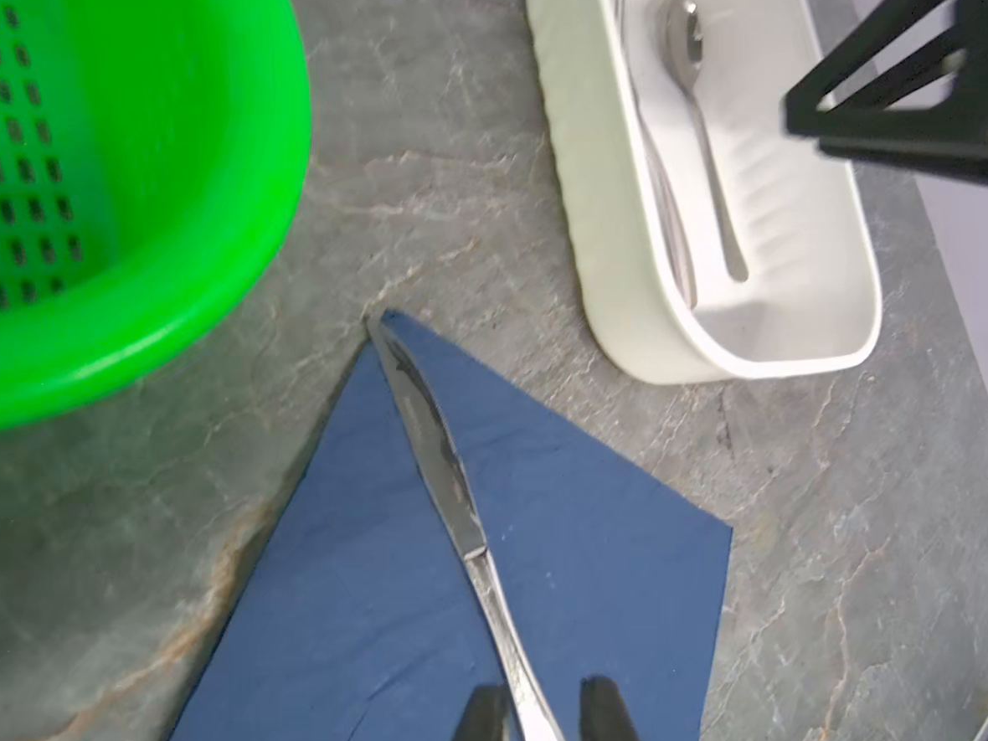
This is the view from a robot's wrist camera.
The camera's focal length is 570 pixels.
If I poke the napkin at 345,613 on its right side, will it slide toward the centre of the photo? Answer in JSON. Answer: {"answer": "no"}
Which side edge, right or left, would the napkin at 345,613 leave the frame through if it took the shortest horizontal path out? Answer in JSON. Answer: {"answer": "left"}
After the wrist spins the camera 360 degrees about its viewing axis, where does the spoon at 703,119 appear, right or left? Answer in JSON. Answer: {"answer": "right"}
